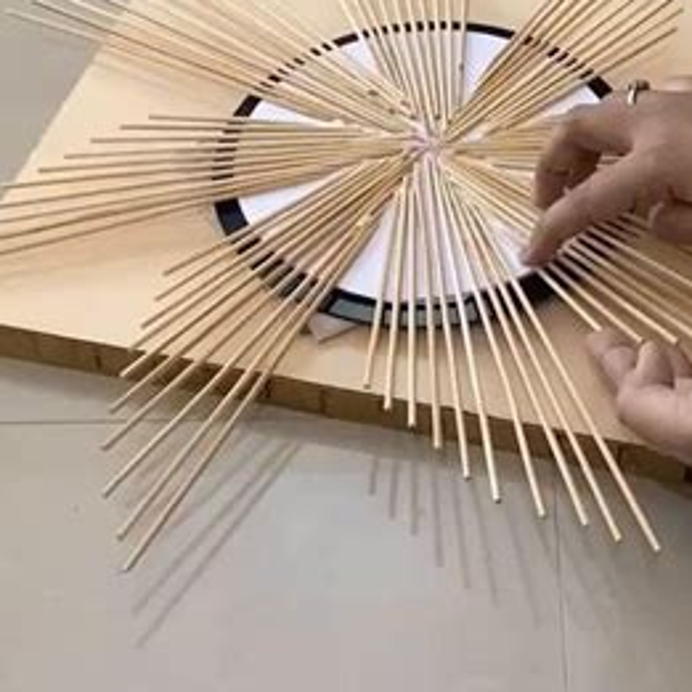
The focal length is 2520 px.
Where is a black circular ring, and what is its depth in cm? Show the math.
Location: (351, 298)
Edge pixels: (239, 250), (608, 94)
Span in pixels = sqrt((608 - 239)**2 + (250 - 94)**2) = 401 px
Physical span ~ 20.9 cm
Depth = focal length * physical span / span in pixels = 2520 * 20.9 / 401 = 131.3 cm
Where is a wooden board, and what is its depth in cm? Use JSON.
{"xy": [308, 377], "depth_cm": 128.4}
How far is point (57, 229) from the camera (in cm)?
134.6
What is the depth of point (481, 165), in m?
1.371
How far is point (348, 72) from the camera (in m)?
1.416
